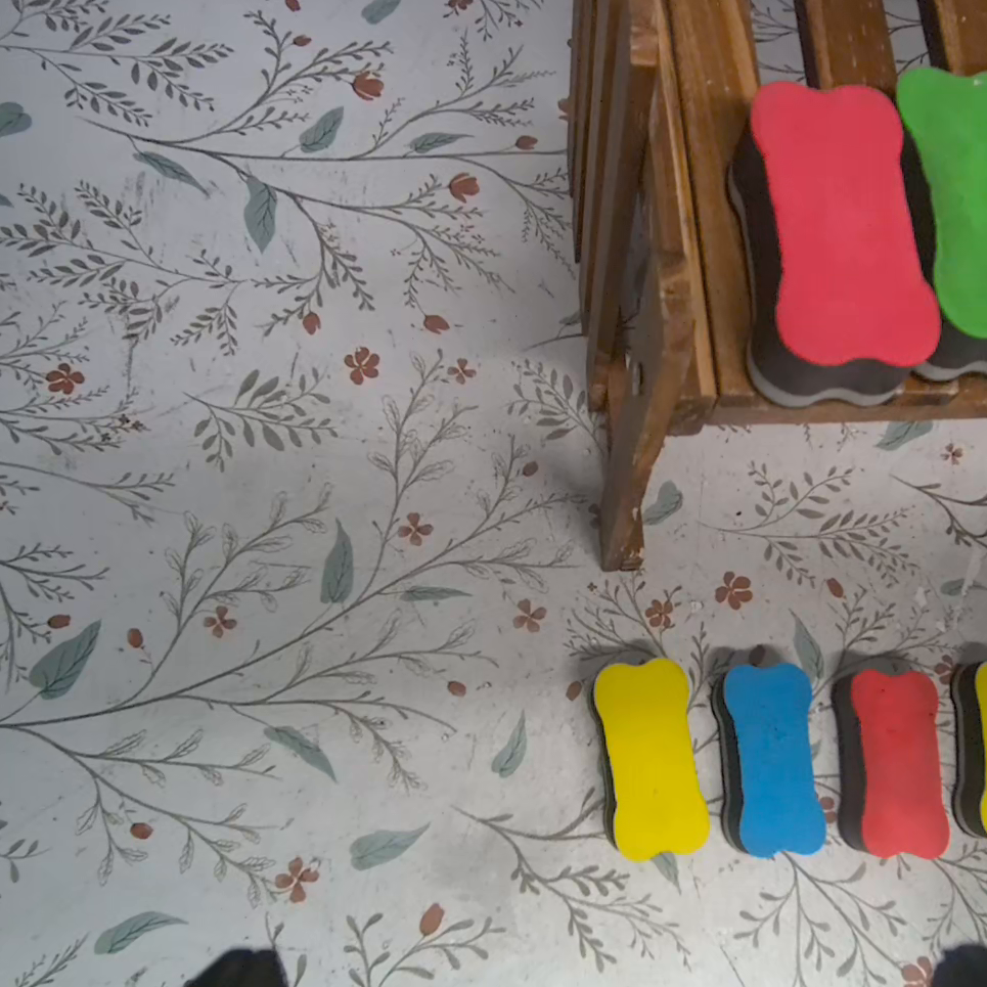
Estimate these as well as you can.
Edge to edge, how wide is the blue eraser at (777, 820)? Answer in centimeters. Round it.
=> ~3 cm
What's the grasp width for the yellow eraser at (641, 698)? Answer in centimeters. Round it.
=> ~3 cm
